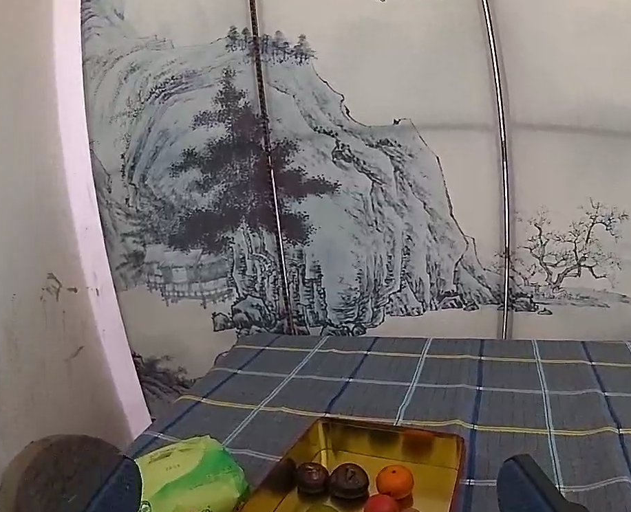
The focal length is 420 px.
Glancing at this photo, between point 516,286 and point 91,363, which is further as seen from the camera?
point 91,363

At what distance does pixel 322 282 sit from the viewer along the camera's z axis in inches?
37.06

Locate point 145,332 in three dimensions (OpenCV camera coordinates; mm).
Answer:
(-464, 196, 1076)

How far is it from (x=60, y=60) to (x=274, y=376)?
103.6cm

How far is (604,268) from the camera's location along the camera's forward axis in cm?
76.7

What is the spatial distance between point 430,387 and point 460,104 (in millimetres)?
568

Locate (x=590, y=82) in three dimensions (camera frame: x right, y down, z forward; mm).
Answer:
(567, -398, 707)

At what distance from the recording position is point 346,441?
45.3 cm

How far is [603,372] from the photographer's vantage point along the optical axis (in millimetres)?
571

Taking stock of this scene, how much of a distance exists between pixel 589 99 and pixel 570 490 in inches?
29.95

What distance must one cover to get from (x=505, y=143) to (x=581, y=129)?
0.581 ft

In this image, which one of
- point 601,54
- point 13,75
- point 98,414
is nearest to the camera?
point 601,54

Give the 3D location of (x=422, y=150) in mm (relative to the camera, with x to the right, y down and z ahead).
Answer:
(217, -224, 840)

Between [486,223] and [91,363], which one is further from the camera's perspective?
[91,363]

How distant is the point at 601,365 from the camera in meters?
0.60

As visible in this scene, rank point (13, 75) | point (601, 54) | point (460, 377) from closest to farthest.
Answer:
point (460, 377)
point (601, 54)
point (13, 75)

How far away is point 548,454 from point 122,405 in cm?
115.7

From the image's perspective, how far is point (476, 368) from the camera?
0.65 meters

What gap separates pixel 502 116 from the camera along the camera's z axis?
78.9cm

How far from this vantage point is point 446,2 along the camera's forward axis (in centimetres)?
76.1

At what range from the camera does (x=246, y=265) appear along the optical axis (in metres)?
0.97

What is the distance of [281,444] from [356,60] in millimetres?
742
